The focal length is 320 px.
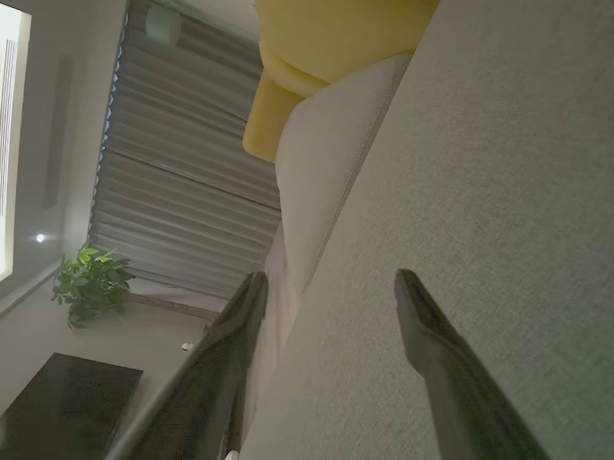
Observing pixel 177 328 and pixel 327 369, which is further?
pixel 177 328

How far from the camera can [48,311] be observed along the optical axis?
9.921 feet

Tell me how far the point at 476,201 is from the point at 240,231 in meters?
3.904

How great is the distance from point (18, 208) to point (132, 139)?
120.7 centimetres

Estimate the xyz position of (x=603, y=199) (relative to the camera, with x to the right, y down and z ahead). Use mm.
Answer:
(119, -13, 118)

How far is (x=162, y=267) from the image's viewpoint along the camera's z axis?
3.996 m

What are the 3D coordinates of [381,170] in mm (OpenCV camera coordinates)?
(78, -62, 332)

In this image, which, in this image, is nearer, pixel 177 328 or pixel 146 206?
pixel 177 328

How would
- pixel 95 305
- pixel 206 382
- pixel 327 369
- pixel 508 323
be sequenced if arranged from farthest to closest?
pixel 95 305 > pixel 327 369 > pixel 508 323 > pixel 206 382

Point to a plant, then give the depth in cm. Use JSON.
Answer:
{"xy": [86, 281], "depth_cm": 312.6}

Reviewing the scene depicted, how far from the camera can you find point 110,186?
3.585 m

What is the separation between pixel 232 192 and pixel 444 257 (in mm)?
3763

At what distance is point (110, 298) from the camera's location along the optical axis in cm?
327.3

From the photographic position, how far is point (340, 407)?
0.789ft

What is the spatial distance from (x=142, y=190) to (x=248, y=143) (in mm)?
1581

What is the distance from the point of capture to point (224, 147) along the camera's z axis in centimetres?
363.0

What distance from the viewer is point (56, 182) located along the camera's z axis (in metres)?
3.304

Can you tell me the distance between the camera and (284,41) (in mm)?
1093
